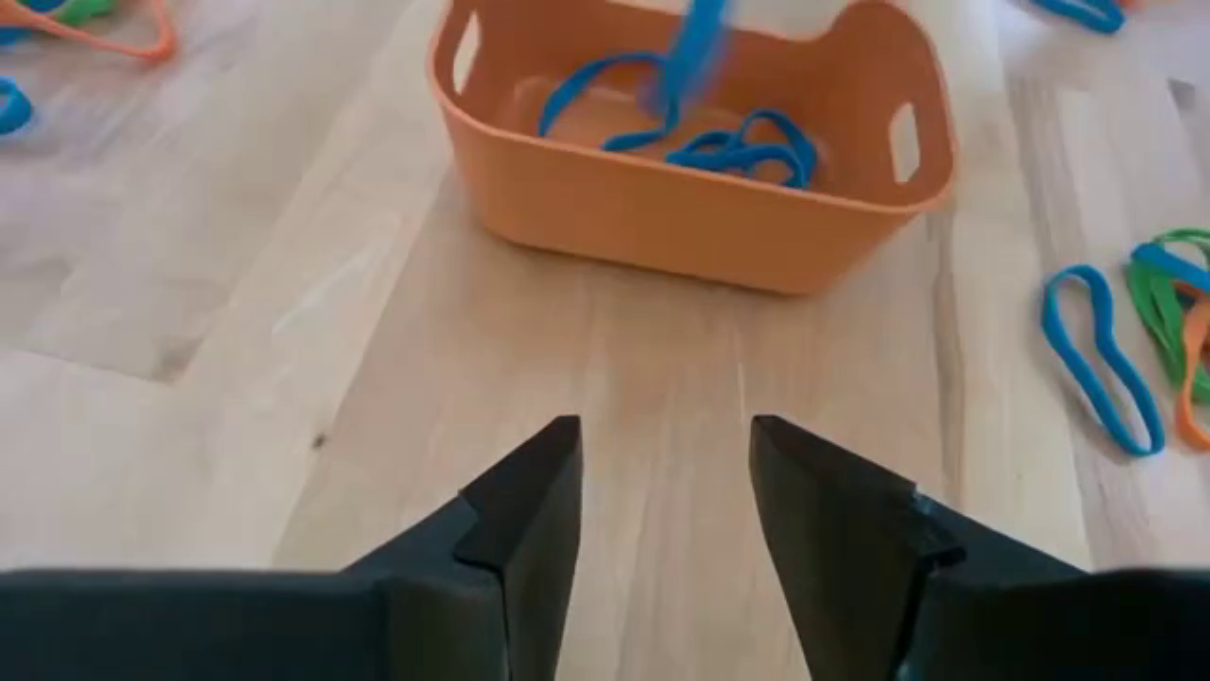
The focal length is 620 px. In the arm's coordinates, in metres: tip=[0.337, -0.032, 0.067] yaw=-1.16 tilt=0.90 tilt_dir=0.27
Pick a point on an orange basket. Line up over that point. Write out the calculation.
Orange basket: pixel (577, 199)
Spot straight below the gripper: (603, 546)
Gap right in the picture ≈ -0.014 m
Gap up in the picture ≈ 0.087 m
Picture right, in the arm's axes = (cos(yaw), sin(yaw)) = (cos(-1.16), sin(-1.16)) = (0.399, -0.917)
Picture up, in the arm's axes = (-sin(yaw), cos(yaw)) = (0.917, 0.399)
Move = gap right × picture right + gap up × picture up = -0.014 × (0.399, -0.917) + 0.087 × (0.917, 0.399) = (0.074, 0.048) m
Goal = tip + move = (0.337, -0.032) + (0.074, 0.048) = (0.411, 0.016) m
Distance to move = √(0.074² + 0.048²) = 0.088 m
Lined up to begin with (within 0.02 m)? 0.088 ≥ 0.02, so no
